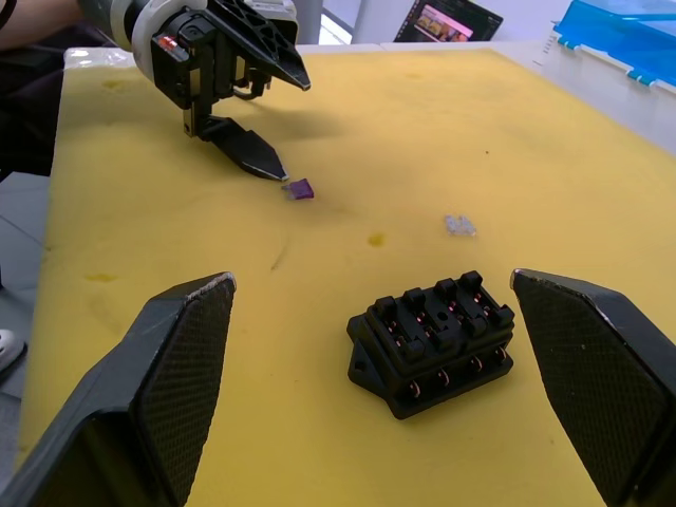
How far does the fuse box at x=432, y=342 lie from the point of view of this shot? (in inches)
Roughly 7 inches

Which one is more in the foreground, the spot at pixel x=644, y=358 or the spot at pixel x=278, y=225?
The spot at pixel x=644, y=358

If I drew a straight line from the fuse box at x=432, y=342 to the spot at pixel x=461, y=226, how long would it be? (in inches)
Roughly 5 inches

